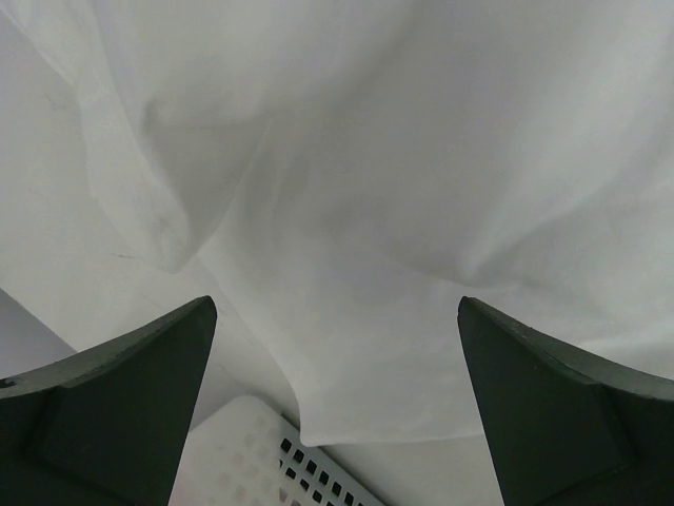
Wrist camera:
The white cloth at [350, 166] closer than 30mm to the fingertips?
nope
